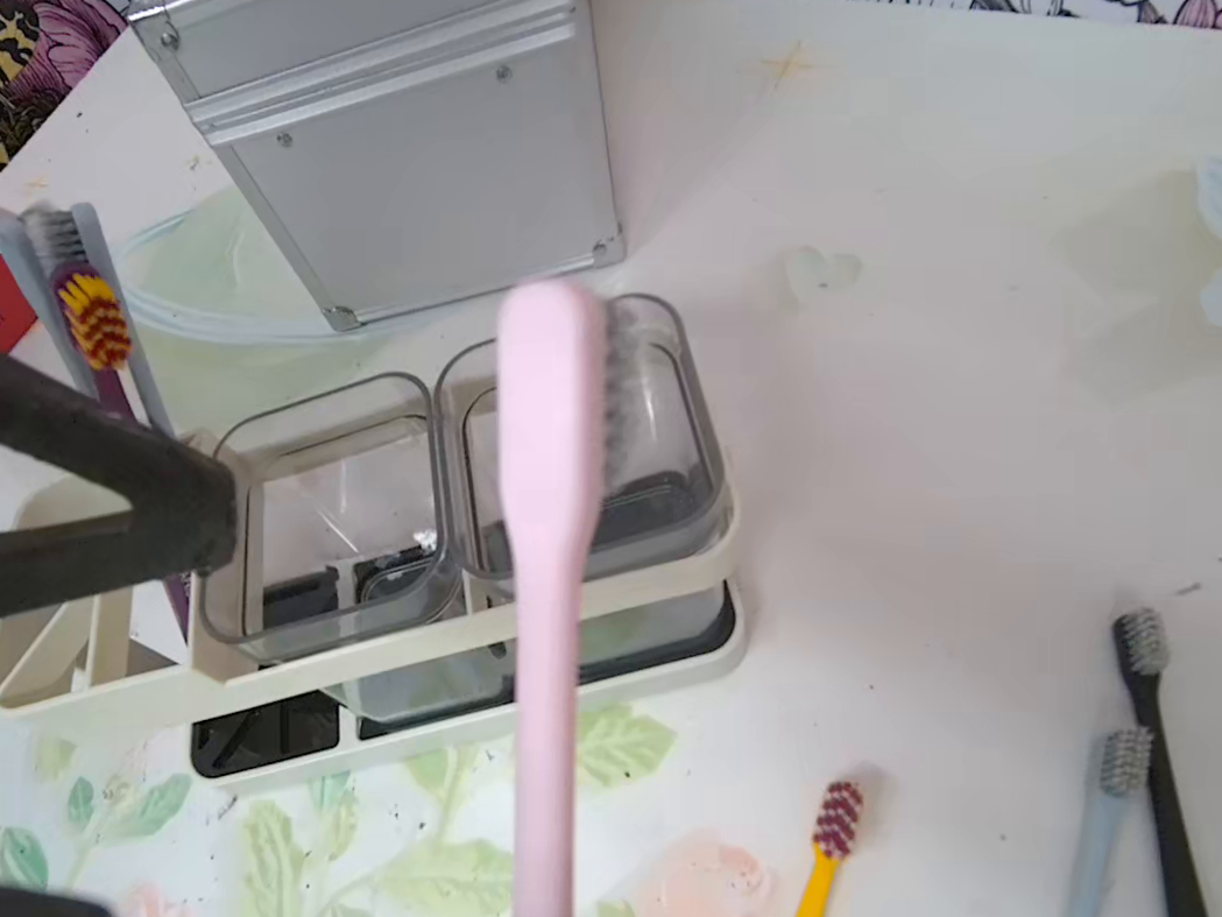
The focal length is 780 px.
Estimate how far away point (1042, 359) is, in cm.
31.2
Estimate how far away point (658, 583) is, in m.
0.215
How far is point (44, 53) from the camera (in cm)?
63.8
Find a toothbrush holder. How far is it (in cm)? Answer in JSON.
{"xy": [63, 665], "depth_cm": 23.7}
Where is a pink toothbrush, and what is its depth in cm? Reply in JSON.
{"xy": [543, 602], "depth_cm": 8.7}
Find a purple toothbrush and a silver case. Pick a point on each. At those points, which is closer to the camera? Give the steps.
Purple toothbrush: at (92, 324), depth ≈ 20.3 cm
Silver case: at (391, 58), depth ≈ 29.7 cm
Comparison: 20.3 < 29.7
Answer: purple toothbrush
